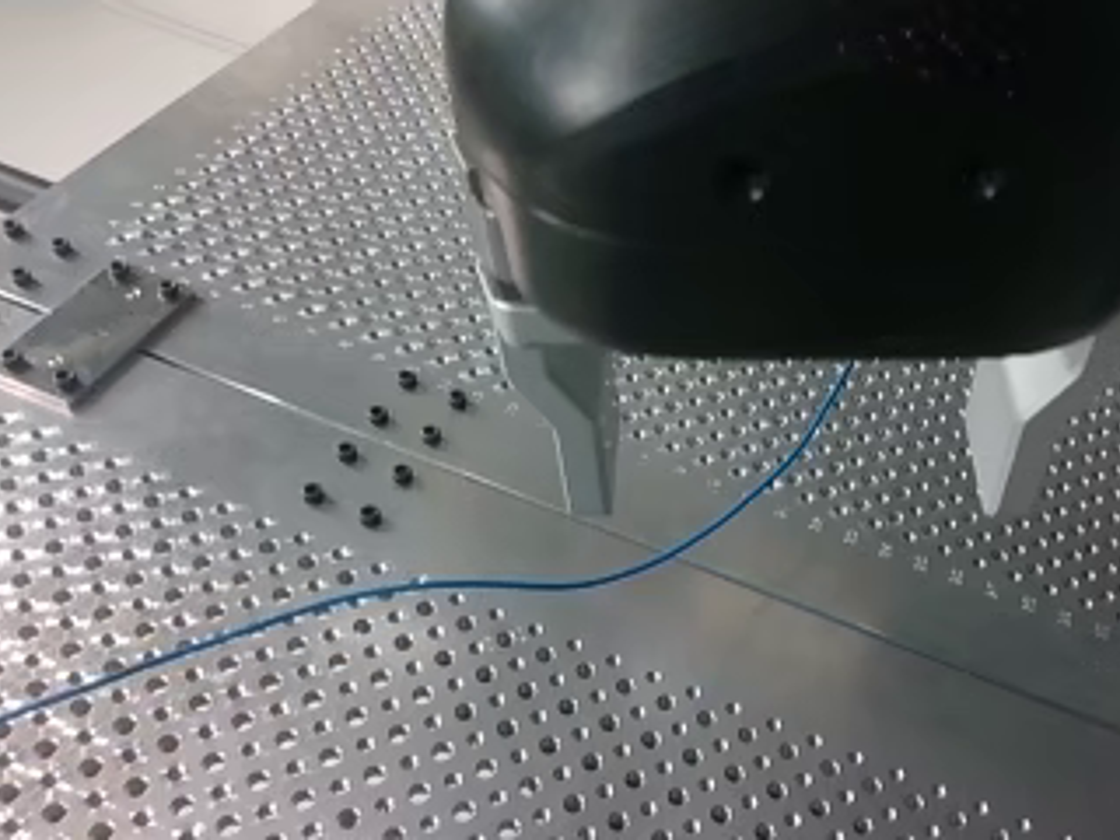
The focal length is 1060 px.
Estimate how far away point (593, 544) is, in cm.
53.6
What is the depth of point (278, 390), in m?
0.563
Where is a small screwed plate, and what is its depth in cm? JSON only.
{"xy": [75, 344], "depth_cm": 55.1}
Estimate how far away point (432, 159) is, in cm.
72.1
